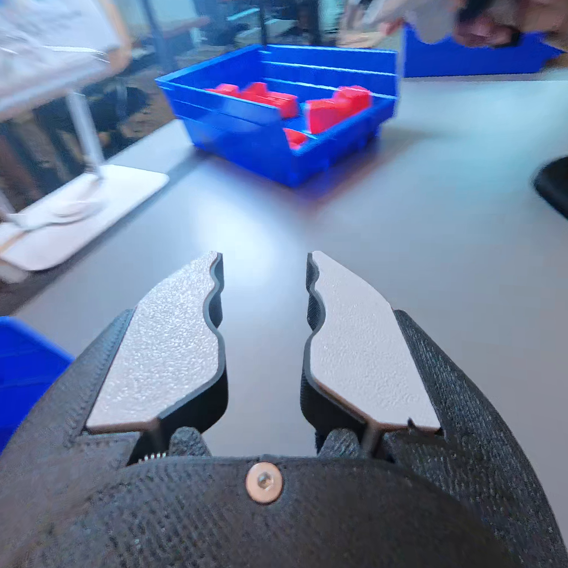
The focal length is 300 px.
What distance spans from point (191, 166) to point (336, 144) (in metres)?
0.23

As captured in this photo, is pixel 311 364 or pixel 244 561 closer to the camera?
pixel 244 561

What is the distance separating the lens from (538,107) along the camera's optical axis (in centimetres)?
46.6

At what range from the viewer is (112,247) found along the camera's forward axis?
0.35 meters

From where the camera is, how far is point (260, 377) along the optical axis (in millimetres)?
226

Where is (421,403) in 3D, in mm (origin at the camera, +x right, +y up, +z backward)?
(30, -26, -70)

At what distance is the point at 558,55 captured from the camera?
60.3cm

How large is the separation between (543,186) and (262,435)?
36.0 cm

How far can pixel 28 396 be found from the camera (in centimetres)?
19.4

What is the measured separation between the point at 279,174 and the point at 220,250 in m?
0.14

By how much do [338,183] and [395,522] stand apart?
383 mm

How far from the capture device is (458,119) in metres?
0.47

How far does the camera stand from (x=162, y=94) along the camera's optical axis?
341.3 cm

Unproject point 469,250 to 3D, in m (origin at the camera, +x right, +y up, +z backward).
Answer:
(0.168, 0.031, -0.289)

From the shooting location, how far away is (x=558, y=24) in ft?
0.91

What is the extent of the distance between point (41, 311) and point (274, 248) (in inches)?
9.67

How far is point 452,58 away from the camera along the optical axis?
62.1 cm

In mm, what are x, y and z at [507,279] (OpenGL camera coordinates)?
(183, 4, -262)

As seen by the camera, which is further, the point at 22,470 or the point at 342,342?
the point at 342,342

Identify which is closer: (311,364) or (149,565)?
(149,565)

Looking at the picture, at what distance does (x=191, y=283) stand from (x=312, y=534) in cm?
7.8
